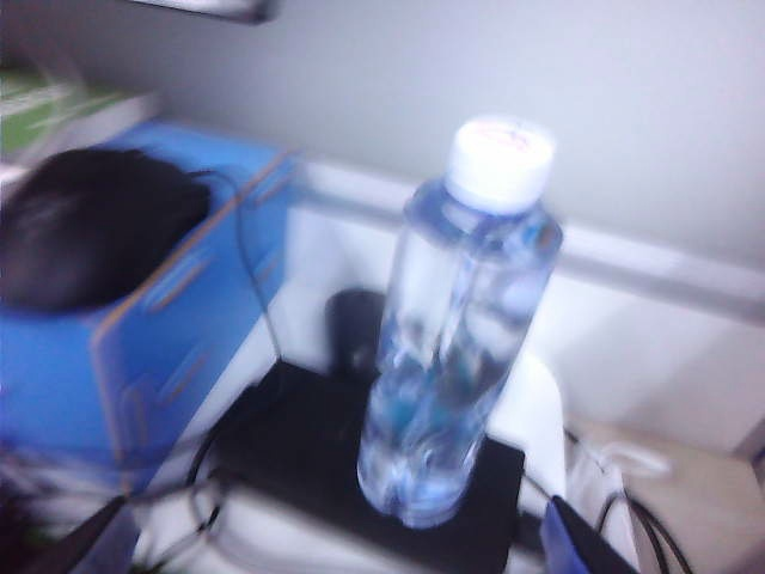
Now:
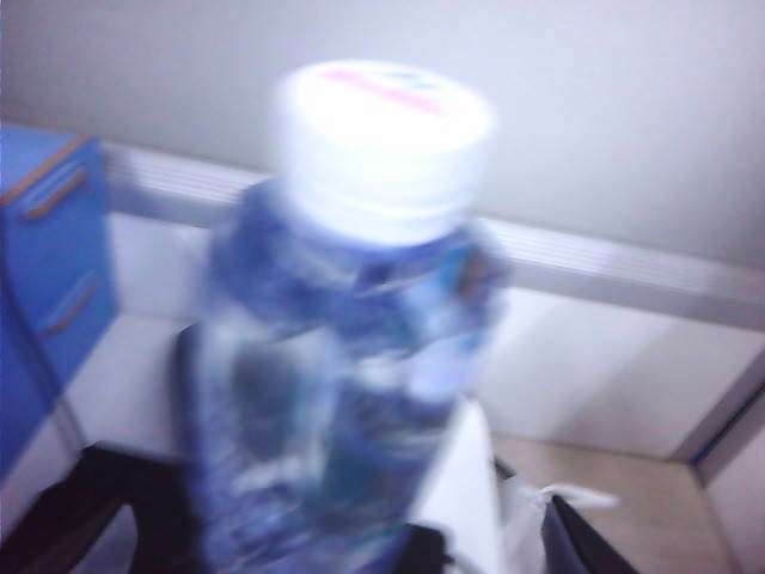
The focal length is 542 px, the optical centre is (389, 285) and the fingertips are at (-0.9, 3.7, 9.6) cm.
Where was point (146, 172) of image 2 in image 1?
[319, 180]
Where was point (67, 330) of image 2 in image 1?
[263, 282]
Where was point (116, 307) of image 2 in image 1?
[287, 275]
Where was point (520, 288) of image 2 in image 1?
[599, 284]
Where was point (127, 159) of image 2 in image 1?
[306, 171]
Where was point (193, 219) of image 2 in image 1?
[349, 214]
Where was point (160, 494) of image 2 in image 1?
[324, 394]
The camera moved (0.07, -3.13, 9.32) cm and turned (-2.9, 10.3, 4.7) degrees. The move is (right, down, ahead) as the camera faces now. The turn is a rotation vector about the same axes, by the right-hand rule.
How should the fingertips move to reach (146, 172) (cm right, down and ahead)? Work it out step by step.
Same point in image 1: (319, 180)
Lens distortion: small
With the camera's turn undone = (319, 180) rotated by (2.9, -10.3, -4.7) degrees = (205, 157)
Shift in x = 205 - 146 = 59 px
Pixels from centre = 205 - 389 = -184 px
Depth = (focal length × move right - pixels from centre × move ahead) / shift = (542 × 0.07 - (-184) × 9.32) / 59 = (37.94 - (-1714.88)) / 59 = 1752.82 / 59 = 29.7 cm
Right of the camera = (x - centre x) × depth / focal length = (146 - 389) × 29.7 / 542 = -13.3 cm
Down from the camera = (y - centre y) × depth / focal length = (172 - 285) × 29.7 / 542 = -6.2 cm
Offset = (right, down, depth) - fingertips = (-13.3, -6.2, 29.7) - (-0.9, 3.7, 9.6) = (-12.4, -9.9, 20.1) cm
If I closed now, would that point be between the fingertips? no
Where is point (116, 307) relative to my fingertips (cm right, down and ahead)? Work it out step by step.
Same point in image 1: (287, 275)
Lens distortion: small
With the camera's turn undone = (287, 275) rotated by (2.9, -10.3, -4.7) degrees = (180, 259)
Shift in x = 180 - 116 = 64 px
Pixels from centre = 180 - 389 = -209 px
Depth = (focal length × move right - pixels from centre × move ahead) / shift = (542 × 0.07 - (-209) × 9.32) / 64 = (37.94 - (-1947.88)) / 64 = 1985.82 / 64 = 31.0 cm
Right of the camera ≈ -15.5 cm
Down from the camera ≈ 1.3 cm
Offset = (right, down, depth) - fingertips = (-15.5, 1.3, 31.0) - (-0.9, 3.7, 9.6) = (-14.6, -2.4, 21.4) cm
If I closed now, would that point be between the fingertips? no
